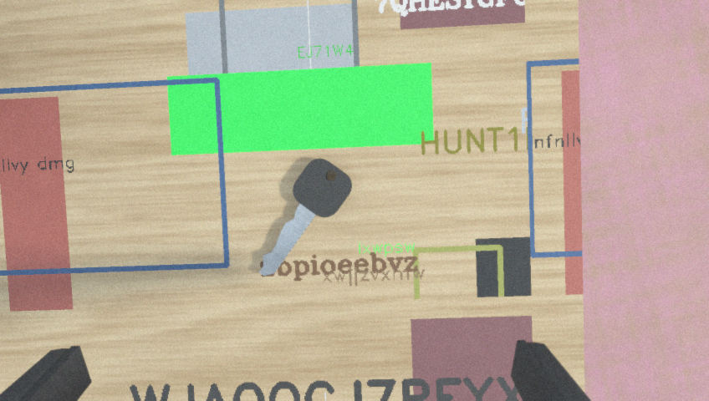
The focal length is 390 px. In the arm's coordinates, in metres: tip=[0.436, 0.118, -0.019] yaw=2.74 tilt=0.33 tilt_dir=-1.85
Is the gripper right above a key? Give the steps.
Key: at (311, 205)
Going straight down, the gripper lands at: (327, 292)
Error right in the picture ~ -0.005 m
Error up in the picture ~ 0.034 m
Picture right, in the arm's axes = (cos(yaw), sin(yaw)) = (cos(2.74), sin(2.74)) = (-0.920, 0.391)
Picture up, in the arm's axes = (-sin(yaw), cos(yaw)) = (-0.391, -0.920)
Move = error right * picture right + error up * picture up = -0.005 * (-0.920, 0.391) + 0.034 * (-0.391, -0.920) = (-0.009, -0.033) m
Goal = tip + move = (0.436, 0.118) + (-0.009, -0.033) = (0.427, 0.085) m
Distance to move = sqrt((-0.009)**2 + (-0.033)**2) = 0.034 m
Lined up (within 0.02 m)? 0.034 >= 0.02, so no
